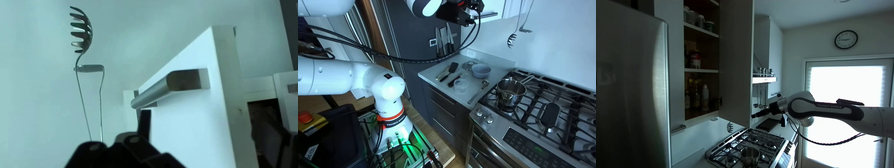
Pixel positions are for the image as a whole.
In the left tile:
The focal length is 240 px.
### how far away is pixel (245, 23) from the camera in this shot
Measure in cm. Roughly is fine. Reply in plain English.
Depth: 86cm.

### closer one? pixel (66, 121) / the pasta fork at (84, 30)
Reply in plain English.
The nearer one is the pasta fork at (84, 30).

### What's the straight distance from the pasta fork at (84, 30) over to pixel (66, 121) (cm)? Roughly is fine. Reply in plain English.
They're about 38cm apart.

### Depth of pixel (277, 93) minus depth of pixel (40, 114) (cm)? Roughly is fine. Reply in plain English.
Roughly -23cm.

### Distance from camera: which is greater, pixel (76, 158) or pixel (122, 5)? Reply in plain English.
Pixel (122, 5) is the more distant one.

